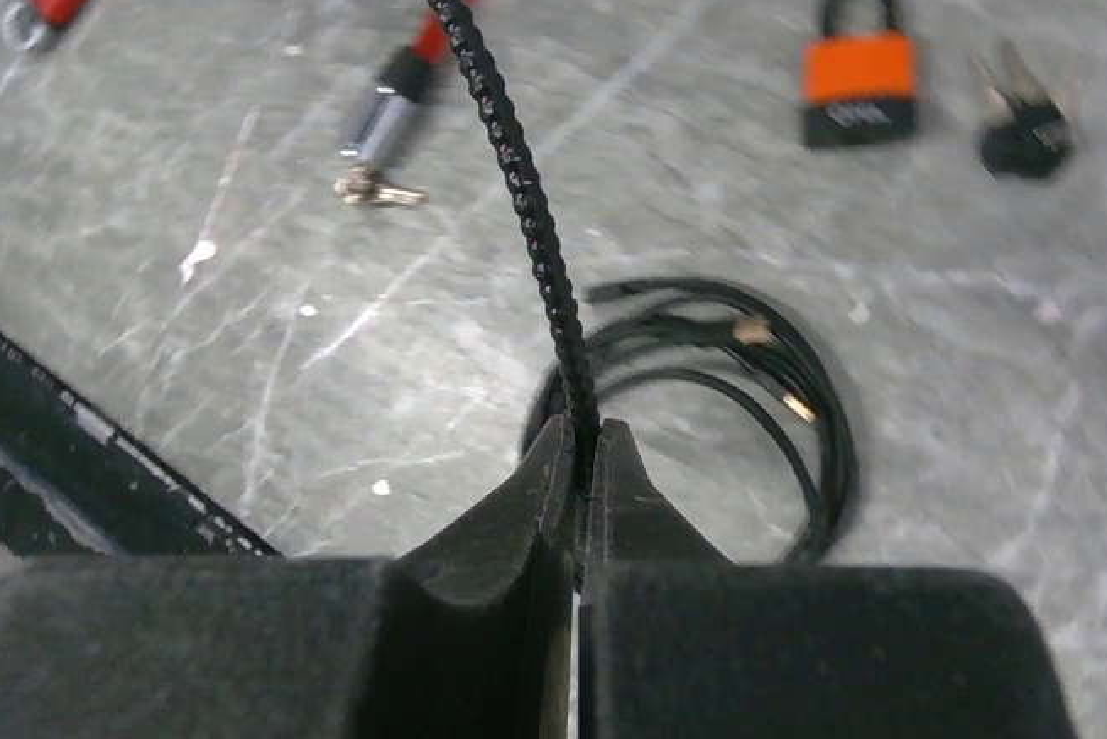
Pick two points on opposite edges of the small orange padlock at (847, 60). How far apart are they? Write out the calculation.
Actual span ≈ 4.4 cm
Endpoints: (804, 62), (913, 58)
Apparent span = √((913 − 804)² + (62 − 58)²) = 109 px
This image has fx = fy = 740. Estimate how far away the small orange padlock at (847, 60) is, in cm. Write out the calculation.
Distance = focal length × actual span / apparent span = 740 × 4.4 / 109 = 29.9 cm
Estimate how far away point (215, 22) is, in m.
0.41
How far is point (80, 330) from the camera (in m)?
0.46
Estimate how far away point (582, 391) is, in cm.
13.1
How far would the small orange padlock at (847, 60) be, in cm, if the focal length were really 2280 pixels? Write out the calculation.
Distance = focal length × actual span / apparent span = 2280 × 4.4 / 109 = 92.0 cm
